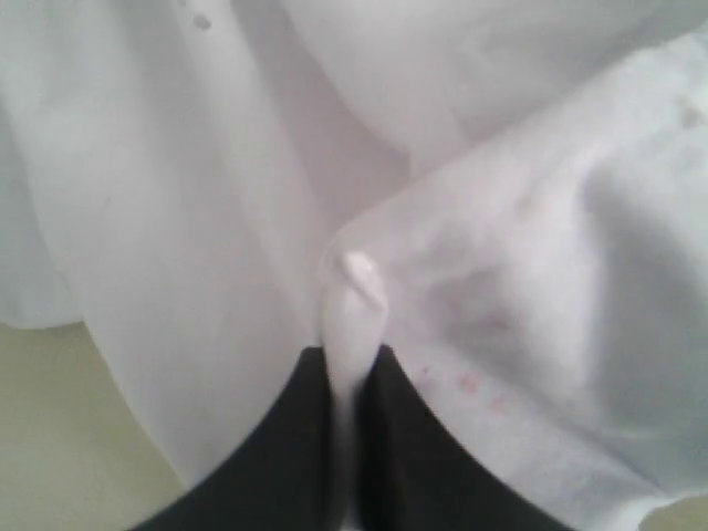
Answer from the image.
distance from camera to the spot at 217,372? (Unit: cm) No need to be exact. The camera is 19cm from the spot at 217,372.
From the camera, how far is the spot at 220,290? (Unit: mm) Approximately 193mm.
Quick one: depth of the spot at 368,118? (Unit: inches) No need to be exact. Approximately 7in.
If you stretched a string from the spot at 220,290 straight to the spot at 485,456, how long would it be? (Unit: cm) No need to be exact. About 10cm apart.
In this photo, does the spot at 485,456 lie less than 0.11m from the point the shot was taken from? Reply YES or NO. NO.
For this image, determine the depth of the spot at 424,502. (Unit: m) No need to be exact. It's roughly 0.06m from the lens.
